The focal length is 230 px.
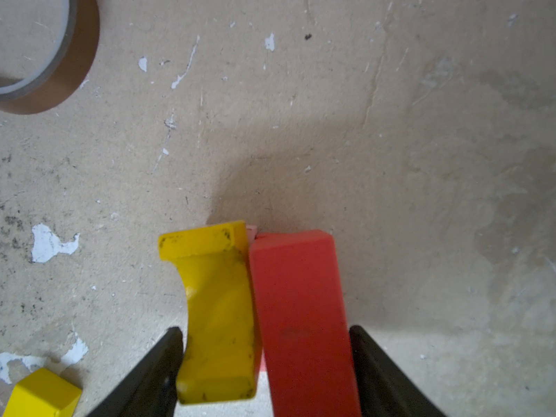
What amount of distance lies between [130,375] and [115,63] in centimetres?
14.5

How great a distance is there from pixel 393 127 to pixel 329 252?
0.081 m

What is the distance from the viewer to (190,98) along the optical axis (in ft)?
0.414

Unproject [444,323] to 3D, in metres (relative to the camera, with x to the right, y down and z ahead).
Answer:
(0.083, 0.054, 0.123)

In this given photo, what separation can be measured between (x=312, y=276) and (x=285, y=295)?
0.011 meters

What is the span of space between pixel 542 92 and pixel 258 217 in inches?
5.94

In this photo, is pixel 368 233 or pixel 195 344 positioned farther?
pixel 368 233

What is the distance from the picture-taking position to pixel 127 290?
0.416ft

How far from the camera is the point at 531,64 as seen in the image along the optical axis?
0.123 metres

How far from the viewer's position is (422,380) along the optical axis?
12.4cm

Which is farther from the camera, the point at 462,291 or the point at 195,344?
the point at 462,291

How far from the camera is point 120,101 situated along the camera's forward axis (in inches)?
5.00

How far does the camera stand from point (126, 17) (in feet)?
0.417

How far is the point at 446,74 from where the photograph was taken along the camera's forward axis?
4.87 inches

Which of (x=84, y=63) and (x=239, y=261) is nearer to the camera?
(x=239, y=261)

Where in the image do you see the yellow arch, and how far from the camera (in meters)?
[219, 325], 0.088 meters

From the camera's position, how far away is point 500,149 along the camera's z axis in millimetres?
123

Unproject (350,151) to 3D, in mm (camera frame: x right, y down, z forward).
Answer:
(37, -28, 124)
